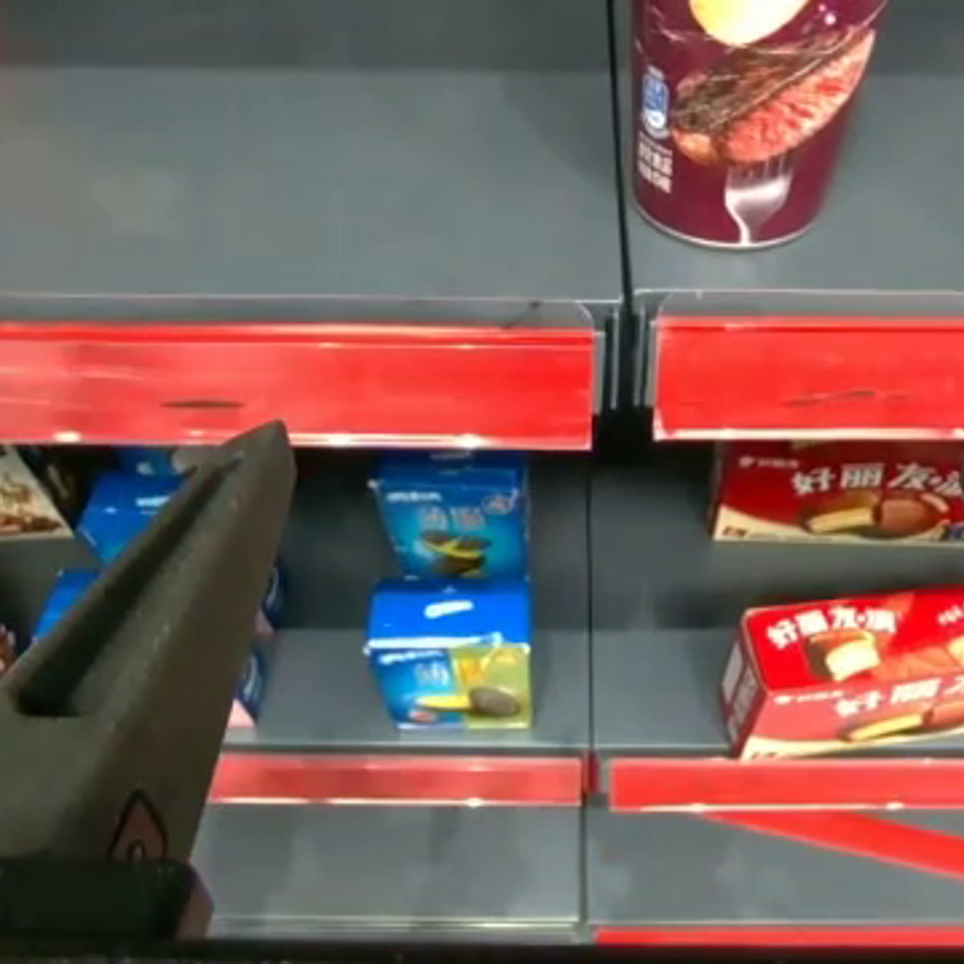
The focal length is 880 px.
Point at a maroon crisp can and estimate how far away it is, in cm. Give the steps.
Position in the image: (751, 108)
Edge pixels: (634, 120), (843, 125)
Size in the image = sqrt((843 - 634)^2 + (125 - 120)^2) = 209 px
True size: about 6.3 cm
Distance from the camera = focal length * true size / size in the image = 880 * 6.3 / 209 = 26.5 cm
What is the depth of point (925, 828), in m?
0.917
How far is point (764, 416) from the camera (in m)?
0.286
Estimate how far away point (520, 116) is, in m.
0.339
